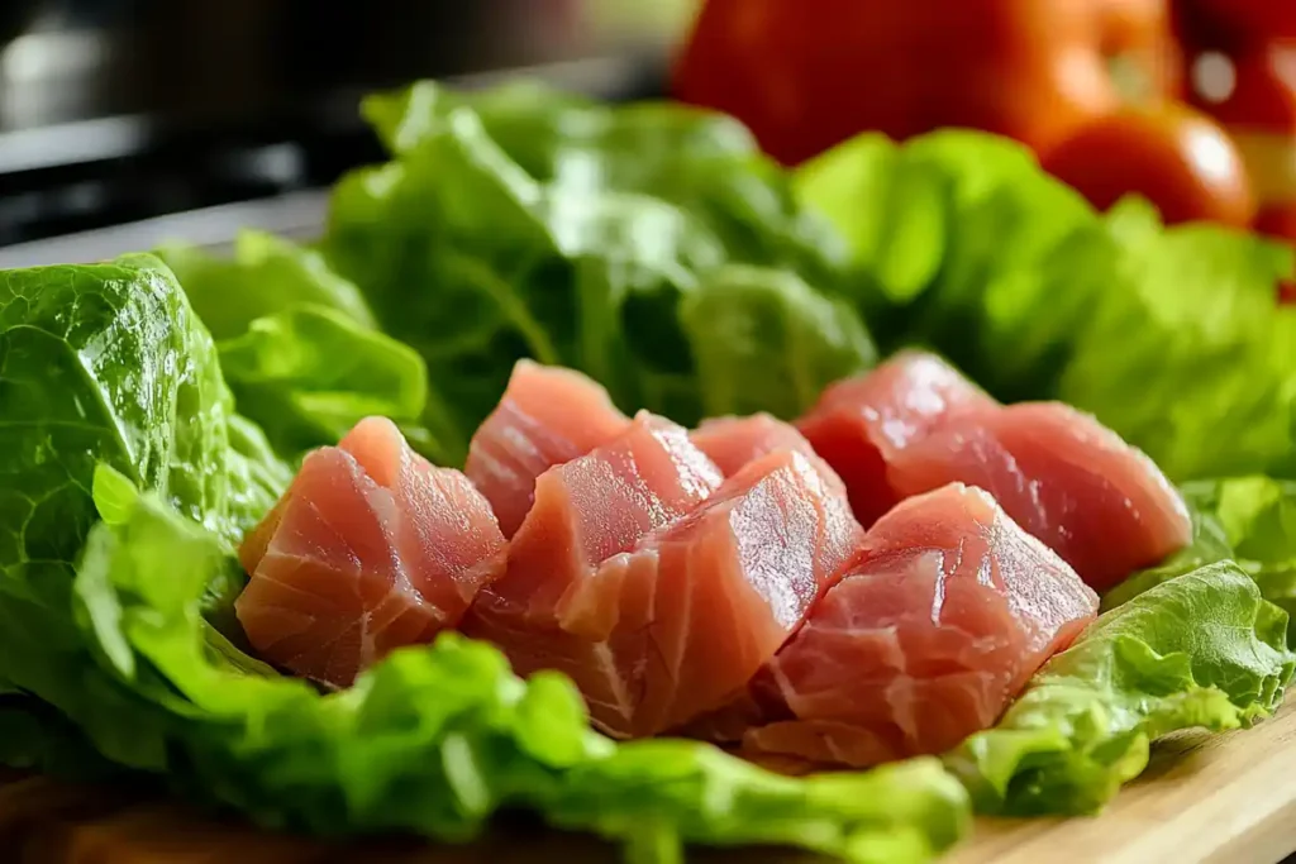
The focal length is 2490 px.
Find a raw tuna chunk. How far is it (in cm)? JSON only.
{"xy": [662, 576], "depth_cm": 33.6}
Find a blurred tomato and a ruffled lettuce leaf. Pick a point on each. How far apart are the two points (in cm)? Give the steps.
Blurred tomato: pixel (1158, 165), depth ≈ 47.3 cm
Ruffled lettuce leaf: pixel (582, 251), depth ≈ 43.2 cm
Difference across the image ≈ 11.0 cm
Depth difference = 47.3 - 43.2 = 4.1 cm
Distance = √(difference across the image² + depth difference²) = √(11.0² + 4.1²) = 11.7 cm
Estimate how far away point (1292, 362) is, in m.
0.426
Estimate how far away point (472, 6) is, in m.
0.607
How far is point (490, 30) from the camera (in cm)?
61.2
